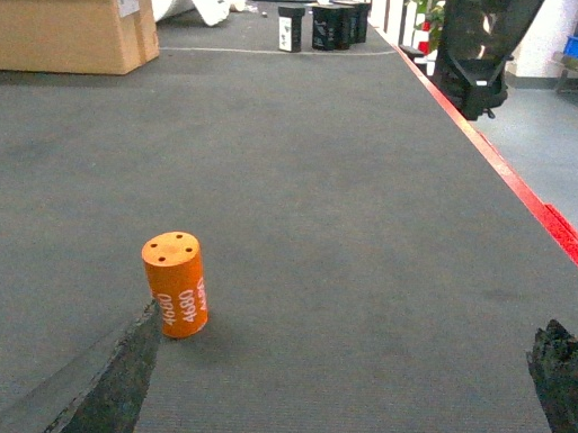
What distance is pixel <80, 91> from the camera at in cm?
101.9 cm
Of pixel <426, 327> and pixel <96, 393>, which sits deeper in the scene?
pixel <426, 327>
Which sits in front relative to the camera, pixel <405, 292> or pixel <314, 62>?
pixel <405, 292>
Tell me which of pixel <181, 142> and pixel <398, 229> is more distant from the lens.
pixel <181, 142>
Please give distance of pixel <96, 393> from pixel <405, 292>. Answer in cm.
39.7 cm
